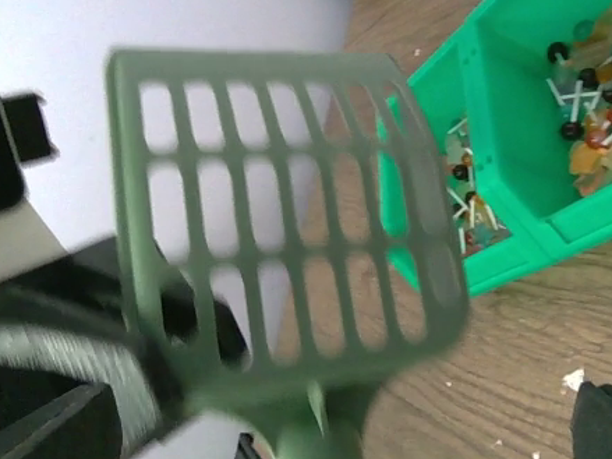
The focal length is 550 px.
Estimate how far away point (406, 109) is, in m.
0.155
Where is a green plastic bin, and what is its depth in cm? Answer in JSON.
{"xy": [488, 73], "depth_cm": 37.0}
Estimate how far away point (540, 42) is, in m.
0.404
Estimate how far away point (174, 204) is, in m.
0.781
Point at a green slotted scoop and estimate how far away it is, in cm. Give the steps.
Position in the image: (306, 405)
Edges: (126, 310), (464, 286)
Span in the image = sqrt((464 - 126)^2 + (310 - 286)^2) = 339 px
Actual span ≈ 8.0 cm
Depth = focal length * actual span / span in the image = 550 * 8.0 / 339 = 13.0 cm
